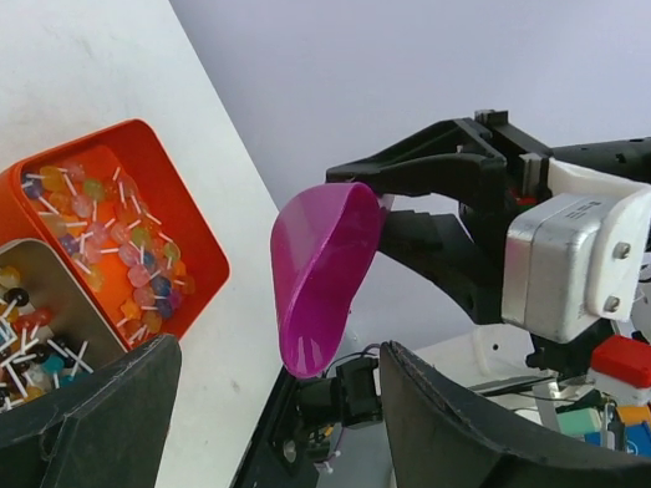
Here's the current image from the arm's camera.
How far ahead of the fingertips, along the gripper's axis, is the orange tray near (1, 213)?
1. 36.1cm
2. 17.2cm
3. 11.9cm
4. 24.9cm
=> 2. 17.2cm
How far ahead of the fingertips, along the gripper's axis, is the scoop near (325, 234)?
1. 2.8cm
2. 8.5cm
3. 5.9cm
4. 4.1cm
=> 3. 5.9cm
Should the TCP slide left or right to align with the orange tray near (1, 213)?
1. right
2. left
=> 2. left
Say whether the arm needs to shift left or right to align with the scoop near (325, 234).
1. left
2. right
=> 2. right
